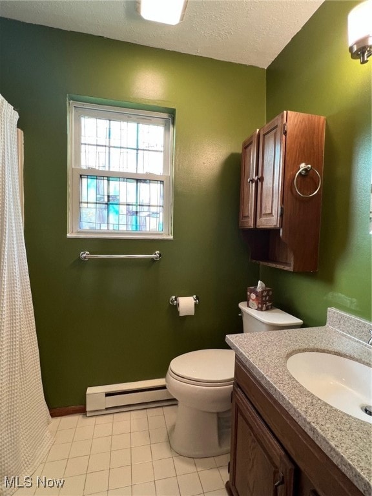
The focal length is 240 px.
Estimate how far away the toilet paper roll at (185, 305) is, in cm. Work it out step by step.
Edge pixels: (185, 296), (185, 316)
Real span ≈ 13.5 cm
Span in the image = 316 - 296 = 20 px
Depth = focal length × real span / span in the image = 240 × 13.5 / 20 = 162.0 cm
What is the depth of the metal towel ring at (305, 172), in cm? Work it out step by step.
Edge pixels: (307, 163), (307, 198)
Real span ≈ 17.9 cm
Span in the image = 198 - 163 = 35 px
Depth = focal length × real span / span in the image = 240 × 17.9 / 35 = 122.7 cm
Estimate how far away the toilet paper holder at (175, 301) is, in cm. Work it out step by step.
Edge pixels: (169, 300), (199, 300)
Real span ≈ 21.6 cm
Span in the image = 199 - 169 = 30 px
Depth = focal length × real span / span in the image = 240 × 21.6 / 30 = 172.8 cm
